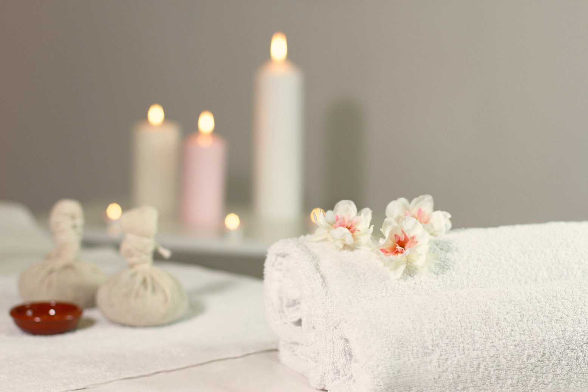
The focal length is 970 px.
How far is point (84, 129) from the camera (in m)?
1.823
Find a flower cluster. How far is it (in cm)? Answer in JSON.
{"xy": [394, 230], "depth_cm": 79.8}
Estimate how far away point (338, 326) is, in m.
0.769
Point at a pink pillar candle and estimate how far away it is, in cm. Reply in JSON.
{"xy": [204, 177], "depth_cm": 140.5}
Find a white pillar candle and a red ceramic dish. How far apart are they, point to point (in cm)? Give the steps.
White pillar candle: pixel (279, 137), depth ≈ 141.5 cm
Red ceramic dish: pixel (46, 316), depth ≈ 89.8 cm
Difference across the image ≈ 28.7 cm
Depth difference = 141.5 - 89.8 = 51.7 cm
Straight-line distance = sqrt(difference across the image^2 + depth difference^2) = sqrt(28.7^2 + 51.7^2) = 59.1 cm
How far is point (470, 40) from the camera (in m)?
1.400
